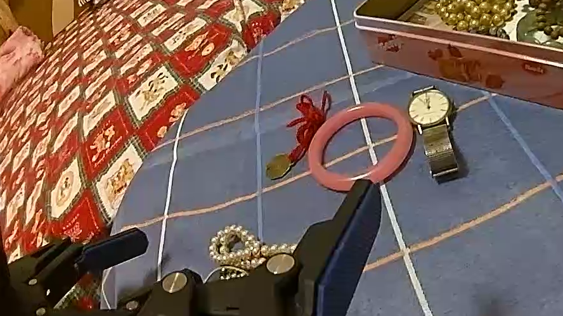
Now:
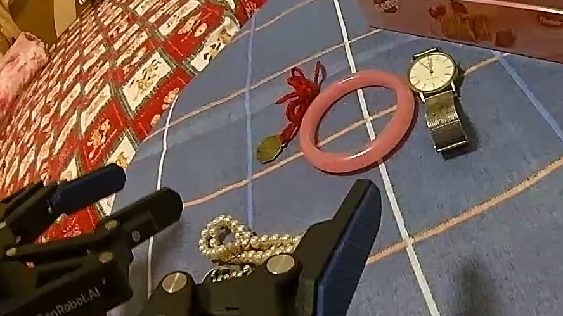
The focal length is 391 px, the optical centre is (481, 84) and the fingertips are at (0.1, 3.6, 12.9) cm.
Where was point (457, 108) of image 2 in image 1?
[451, 140]
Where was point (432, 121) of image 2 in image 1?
[429, 150]
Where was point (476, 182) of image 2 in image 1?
[465, 204]
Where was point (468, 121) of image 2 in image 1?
[460, 152]
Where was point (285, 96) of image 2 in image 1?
[295, 120]
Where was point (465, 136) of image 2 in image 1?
[457, 164]
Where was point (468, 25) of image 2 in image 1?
[462, 68]
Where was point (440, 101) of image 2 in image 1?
[436, 133]
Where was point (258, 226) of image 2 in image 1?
[267, 236]
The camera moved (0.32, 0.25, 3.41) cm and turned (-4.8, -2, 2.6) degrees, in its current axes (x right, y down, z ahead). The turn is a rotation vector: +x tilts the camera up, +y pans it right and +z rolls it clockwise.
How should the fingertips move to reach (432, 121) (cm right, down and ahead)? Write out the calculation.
Match in image 1: (429, 150)
Lens distortion: too large to triangulate
Depth by eye ≈ 19.2 cm
Right of the camera = (x - centre x) * depth / focal length = (432 - 481) * 19.2 / 391 = -2.4 cm
Down from the camera = (y - centre y) * depth / focal length = (121 - 84) * 19.2 / 391 = 1.8 cm
From the fingertips = (right, down, depth) - fingertips = (-2.4, 1.8, 19.2) - (0.1, 3.6, 12.9) = (-2.5, -1.8, 6.3) cm
If I closed now, would that point be between the fingertips? no
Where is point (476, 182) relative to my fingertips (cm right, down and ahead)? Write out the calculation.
Match in image 1: (465, 204)
Lens distortion: too large to triangulate
Depth by eye ≈ 18.6 cm
Right of the camera ≈ -0.3 cm
Down from the camera ≈ 4.8 cm
From the fingertips = (right, down, depth) - fingertips = (-0.3, 4.8, 18.6) - (0.1, 3.6, 12.9) = (-0.4, 1.2, 5.7) cm
If I closed now, would that point be between the fingertips? no
